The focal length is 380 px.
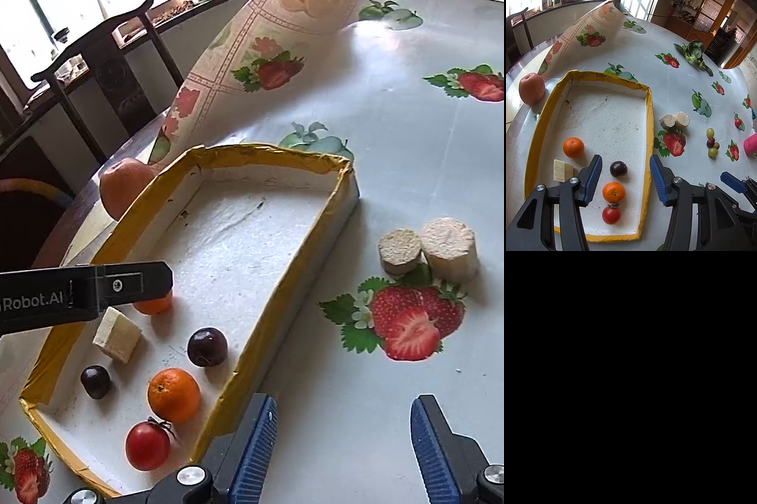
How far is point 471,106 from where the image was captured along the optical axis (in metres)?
0.295

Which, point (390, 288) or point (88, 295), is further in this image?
point (390, 288)

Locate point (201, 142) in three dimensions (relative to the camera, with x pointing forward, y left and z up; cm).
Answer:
(45.9, 6.7, 13.7)

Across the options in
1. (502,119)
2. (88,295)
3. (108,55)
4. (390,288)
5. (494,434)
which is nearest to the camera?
(88,295)

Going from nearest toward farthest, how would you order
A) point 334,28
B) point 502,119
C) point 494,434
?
1. point 494,434
2. point 502,119
3. point 334,28

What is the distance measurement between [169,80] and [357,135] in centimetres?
110.1

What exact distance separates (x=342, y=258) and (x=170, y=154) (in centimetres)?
29.8

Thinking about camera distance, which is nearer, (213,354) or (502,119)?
(213,354)

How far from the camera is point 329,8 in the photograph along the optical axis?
45.4cm

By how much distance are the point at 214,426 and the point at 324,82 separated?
1.231 ft

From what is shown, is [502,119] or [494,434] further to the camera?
[502,119]

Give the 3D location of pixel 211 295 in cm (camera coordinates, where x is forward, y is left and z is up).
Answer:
(29.9, 3.3, -3.3)

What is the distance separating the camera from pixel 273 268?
0.289m

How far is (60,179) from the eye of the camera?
1.238 meters

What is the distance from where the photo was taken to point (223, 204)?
36.7cm

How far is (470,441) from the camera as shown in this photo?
0.243 feet

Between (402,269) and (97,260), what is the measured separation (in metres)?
0.259

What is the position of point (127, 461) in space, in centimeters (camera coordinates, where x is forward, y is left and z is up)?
(23.0, 9.8, -14.2)

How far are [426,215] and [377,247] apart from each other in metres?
0.047

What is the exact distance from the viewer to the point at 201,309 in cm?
29.3

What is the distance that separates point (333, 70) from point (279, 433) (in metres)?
0.392

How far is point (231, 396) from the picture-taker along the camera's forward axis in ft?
0.652

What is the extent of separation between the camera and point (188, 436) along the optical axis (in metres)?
0.224
